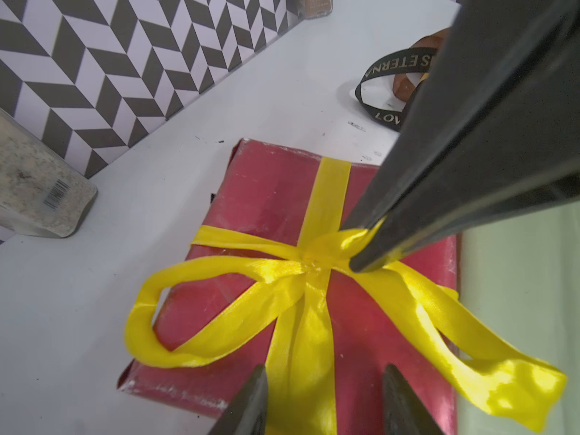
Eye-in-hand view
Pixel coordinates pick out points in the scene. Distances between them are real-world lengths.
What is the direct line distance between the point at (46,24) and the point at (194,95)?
12.7 cm
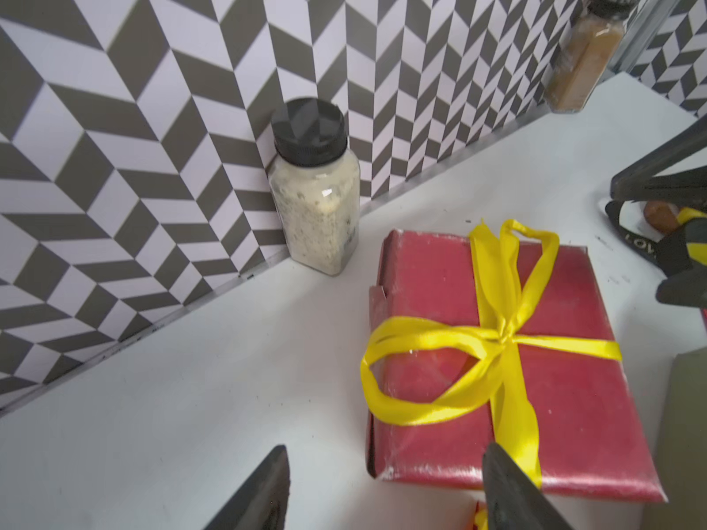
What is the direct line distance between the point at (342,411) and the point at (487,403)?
10.8 cm
